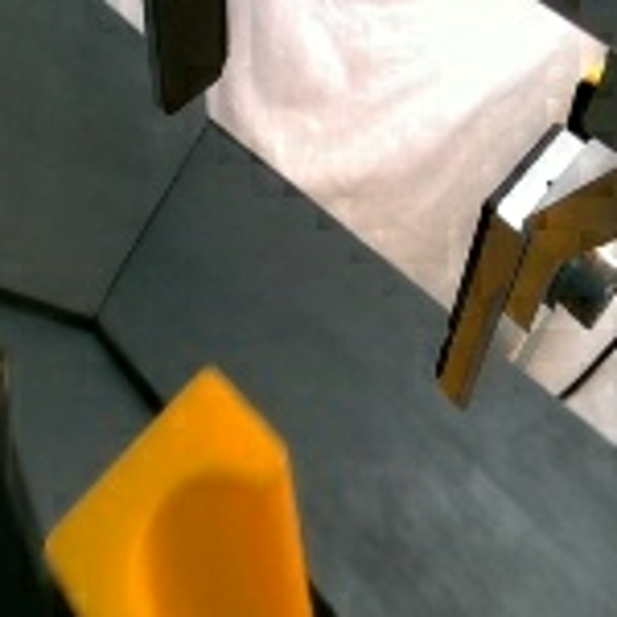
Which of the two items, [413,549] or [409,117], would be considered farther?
[409,117]

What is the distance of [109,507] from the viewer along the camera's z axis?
0.135 meters

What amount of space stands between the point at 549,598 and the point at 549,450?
8.1 centimetres

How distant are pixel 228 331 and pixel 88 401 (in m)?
0.114

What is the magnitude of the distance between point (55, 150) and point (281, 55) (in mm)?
305

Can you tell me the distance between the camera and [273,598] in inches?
6.96

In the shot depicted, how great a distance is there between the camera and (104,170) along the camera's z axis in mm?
488

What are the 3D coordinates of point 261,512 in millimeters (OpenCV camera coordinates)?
(-11, 35, 145)

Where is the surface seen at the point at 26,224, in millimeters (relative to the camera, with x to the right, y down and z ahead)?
(-187, -42, 417)

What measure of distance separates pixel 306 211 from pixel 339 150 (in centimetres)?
11.2

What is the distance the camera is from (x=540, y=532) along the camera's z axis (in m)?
0.377

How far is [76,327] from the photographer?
0.453 m

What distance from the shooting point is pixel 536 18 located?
580mm

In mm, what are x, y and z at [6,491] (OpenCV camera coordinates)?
(-71, 32, 146)

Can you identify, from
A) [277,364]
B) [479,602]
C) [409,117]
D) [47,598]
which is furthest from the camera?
[409,117]

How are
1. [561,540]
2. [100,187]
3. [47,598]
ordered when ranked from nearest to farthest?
[47,598], [561,540], [100,187]

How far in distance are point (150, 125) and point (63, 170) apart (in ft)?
0.358

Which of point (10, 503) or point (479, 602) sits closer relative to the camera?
point (10, 503)

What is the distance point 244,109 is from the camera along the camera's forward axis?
0.679m

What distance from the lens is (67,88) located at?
466 millimetres

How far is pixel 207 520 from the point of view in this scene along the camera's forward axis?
14.7 centimetres

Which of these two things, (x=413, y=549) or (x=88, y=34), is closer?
(x=413, y=549)

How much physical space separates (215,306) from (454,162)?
0.807 ft
